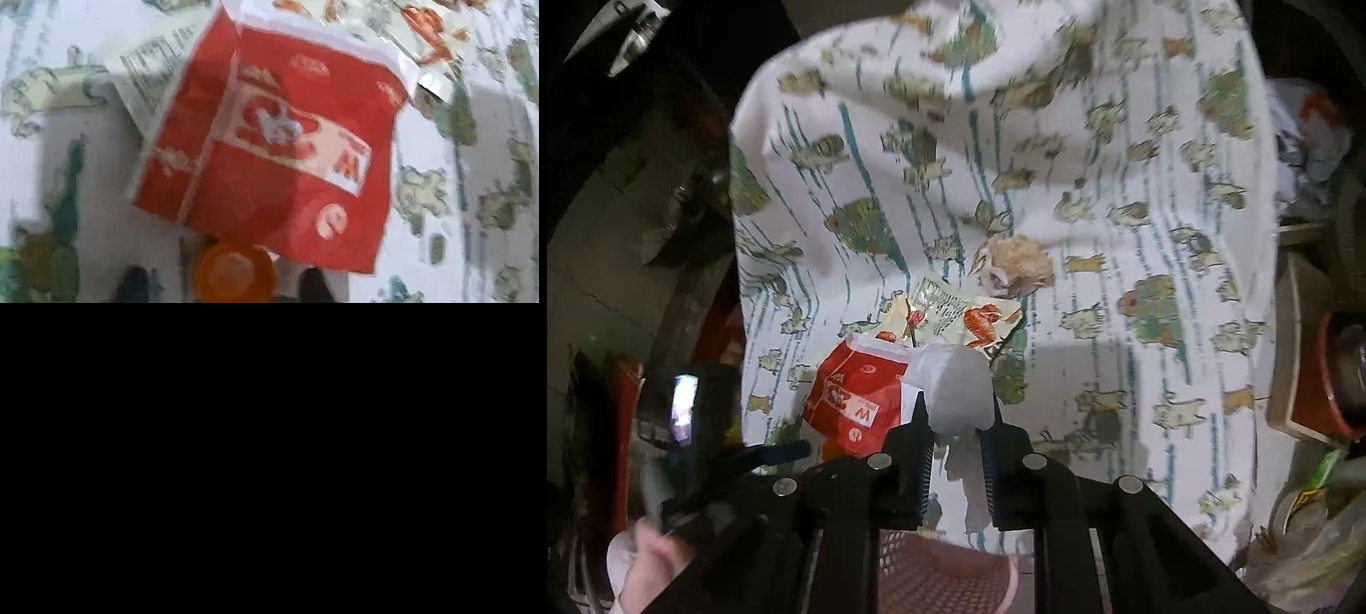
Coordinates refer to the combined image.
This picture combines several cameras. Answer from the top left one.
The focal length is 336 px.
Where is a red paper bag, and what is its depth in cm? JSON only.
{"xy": [272, 159], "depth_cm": 10.4}
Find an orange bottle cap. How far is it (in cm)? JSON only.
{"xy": [235, 279], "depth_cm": 12.0}
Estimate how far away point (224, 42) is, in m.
0.103
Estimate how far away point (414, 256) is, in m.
0.150
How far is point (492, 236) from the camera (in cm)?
16.5
